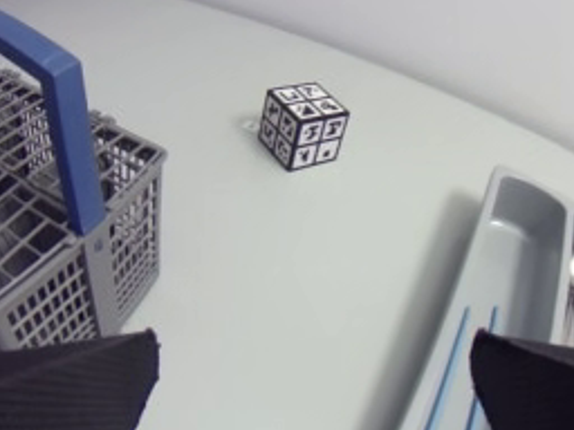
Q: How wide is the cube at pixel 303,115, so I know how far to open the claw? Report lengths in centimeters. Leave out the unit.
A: 8.5
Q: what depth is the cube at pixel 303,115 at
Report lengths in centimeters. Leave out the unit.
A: 46.7
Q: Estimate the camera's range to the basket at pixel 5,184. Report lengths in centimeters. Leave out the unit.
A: 24.8
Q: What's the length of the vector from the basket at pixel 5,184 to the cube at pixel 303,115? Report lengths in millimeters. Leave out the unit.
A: 282
